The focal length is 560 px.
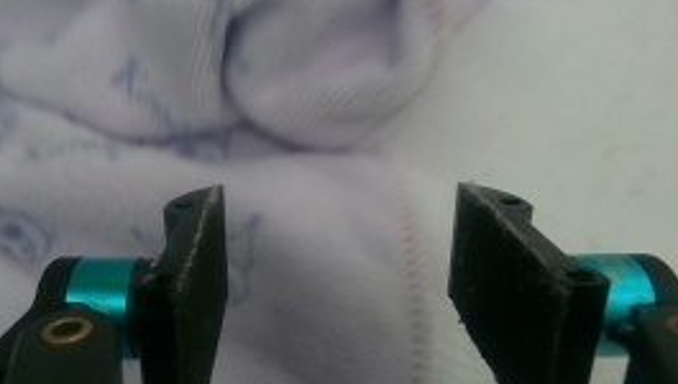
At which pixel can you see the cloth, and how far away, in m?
[62, 67], 0.153 m

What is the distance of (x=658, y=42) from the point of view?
18.2cm

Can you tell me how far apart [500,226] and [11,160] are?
0.406ft

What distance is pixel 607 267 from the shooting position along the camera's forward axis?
0.083 meters

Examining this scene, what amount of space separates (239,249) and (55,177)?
54 mm

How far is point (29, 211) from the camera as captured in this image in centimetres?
13.2

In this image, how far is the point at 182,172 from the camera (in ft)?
0.468

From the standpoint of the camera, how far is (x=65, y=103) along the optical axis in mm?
152

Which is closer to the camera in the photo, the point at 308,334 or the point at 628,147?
the point at 308,334

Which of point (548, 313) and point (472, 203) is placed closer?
point (548, 313)

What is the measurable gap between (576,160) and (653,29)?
0.060 meters

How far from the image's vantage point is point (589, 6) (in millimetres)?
187

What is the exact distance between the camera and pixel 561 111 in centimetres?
16.6

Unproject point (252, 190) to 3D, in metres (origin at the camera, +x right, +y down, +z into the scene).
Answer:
(-0.021, 0.000, 0.134)

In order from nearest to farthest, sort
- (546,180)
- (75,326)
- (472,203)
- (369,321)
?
(75,326)
(472,203)
(369,321)
(546,180)

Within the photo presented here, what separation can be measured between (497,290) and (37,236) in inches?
4.16

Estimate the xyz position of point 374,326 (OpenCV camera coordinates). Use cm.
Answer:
(0.8, 3.1, 12.9)

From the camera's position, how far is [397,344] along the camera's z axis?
0.422 feet
